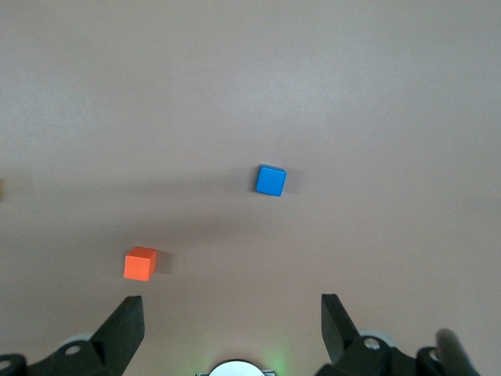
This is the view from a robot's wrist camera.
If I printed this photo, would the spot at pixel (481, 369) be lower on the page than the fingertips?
Yes.
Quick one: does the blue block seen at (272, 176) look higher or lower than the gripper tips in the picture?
Higher.
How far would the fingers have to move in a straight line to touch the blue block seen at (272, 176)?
426 mm.
